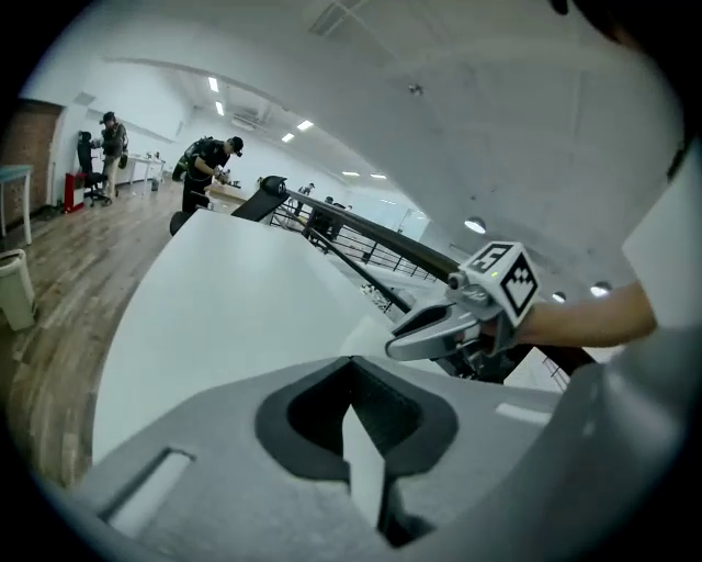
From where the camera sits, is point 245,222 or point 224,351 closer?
point 224,351

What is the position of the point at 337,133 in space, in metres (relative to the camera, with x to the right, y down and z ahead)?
(-0.237, -2.530, 2.330)

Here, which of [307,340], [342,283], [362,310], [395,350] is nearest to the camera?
[395,350]

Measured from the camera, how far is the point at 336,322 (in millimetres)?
398

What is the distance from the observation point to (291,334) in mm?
299

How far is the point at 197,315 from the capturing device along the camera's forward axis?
0.214 meters

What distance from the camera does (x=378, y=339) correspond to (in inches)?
16.00

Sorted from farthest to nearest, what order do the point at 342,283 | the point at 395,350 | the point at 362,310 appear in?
the point at 342,283 → the point at 362,310 → the point at 395,350

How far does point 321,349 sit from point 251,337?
0.129 metres

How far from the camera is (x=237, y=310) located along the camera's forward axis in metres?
0.278

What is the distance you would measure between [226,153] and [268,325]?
256.4 cm

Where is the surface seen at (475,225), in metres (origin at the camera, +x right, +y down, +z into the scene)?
(2.857, -1.221, 3.185)

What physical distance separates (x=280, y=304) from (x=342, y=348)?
171 mm

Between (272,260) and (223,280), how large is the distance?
220 millimetres

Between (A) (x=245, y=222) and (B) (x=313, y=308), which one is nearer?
(B) (x=313, y=308)

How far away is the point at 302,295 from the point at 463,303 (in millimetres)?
373

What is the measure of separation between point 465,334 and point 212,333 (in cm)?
34.1

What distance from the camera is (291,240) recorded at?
0.819 metres

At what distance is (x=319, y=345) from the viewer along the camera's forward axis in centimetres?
30.8

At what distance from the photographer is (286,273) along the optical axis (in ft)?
1.641

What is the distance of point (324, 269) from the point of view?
0.668m

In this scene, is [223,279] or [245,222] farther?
[245,222]

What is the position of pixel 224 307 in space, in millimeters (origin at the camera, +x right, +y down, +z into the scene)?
(-237, 55, 264)
